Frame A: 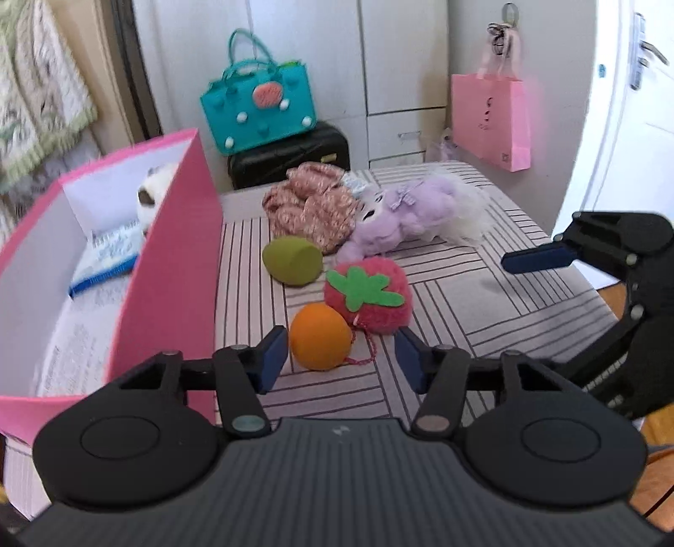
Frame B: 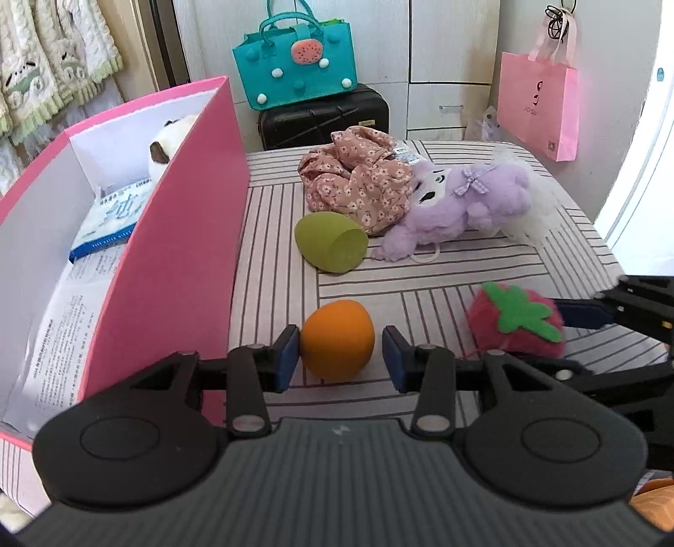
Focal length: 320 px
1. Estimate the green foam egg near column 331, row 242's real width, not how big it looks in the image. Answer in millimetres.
51 mm
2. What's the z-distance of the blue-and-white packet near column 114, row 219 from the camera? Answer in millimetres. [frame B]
242 mm
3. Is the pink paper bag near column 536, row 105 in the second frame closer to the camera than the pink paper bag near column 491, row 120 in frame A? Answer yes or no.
yes
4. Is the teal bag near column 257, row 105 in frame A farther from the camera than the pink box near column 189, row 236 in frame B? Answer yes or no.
yes
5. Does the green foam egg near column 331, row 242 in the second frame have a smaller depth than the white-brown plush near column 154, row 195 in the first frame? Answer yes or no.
yes
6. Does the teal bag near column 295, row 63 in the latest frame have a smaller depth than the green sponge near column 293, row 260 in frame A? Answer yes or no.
no
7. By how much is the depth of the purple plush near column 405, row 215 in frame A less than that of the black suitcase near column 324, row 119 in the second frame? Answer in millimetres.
511 mm
